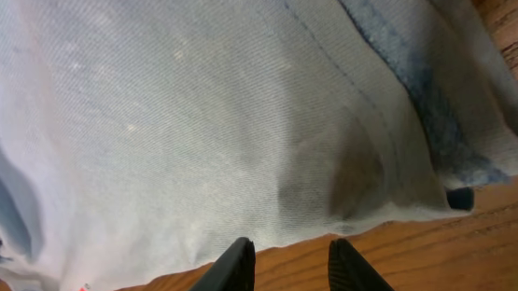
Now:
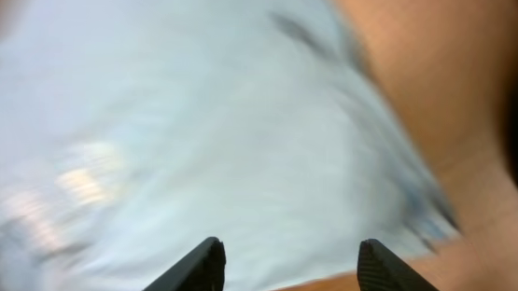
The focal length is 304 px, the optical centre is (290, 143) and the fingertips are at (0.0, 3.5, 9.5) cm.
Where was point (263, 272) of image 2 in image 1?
[198, 238]
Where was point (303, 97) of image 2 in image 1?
out of view
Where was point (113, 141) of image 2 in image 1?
out of view
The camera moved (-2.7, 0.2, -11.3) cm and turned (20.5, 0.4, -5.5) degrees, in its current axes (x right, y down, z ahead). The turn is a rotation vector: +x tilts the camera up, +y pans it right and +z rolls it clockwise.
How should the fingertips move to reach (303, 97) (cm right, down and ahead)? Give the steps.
Same point in image 1: out of view, so can't triangulate
Depth by eye ~ 19.5 cm
Right of the camera = (x - centre x) * depth / focal length = (303 - 290) * 19.5 / 304 = 0.8 cm
Down from the camera = (y - centre y) * depth / focal length = (97 - 143) * 19.5 / 304 = -3.0 cm
Offset = (right, down, depth) - fingertips = (0.8, -3.0, 19.5) - (0.0, 3.5, 9.5) = (0.8, -6.5, 10.0) cm
Is that point where the fingertips would close? no
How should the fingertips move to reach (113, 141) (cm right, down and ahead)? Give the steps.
Same point in image 1: out of view, so can't triangulate
Depth by eye ~ 27.5 cm
Right of the camera = (x - centre x) * depth / focal length = (113 - 290) * 27.5 / 304 = -16.0 cm
Down from the camera = (y - centre y) * depth / focal length = (141 - 143) * 27.5 / 304 = -0.2 cm
Offset = (right, down, depth) - fingertips = (-16.0, -0.2, 27.5) - (0.0, 3.5, 9.5) = (-16.0, -3.7, 18.0) cm
Is that point where the fingertips would close? no
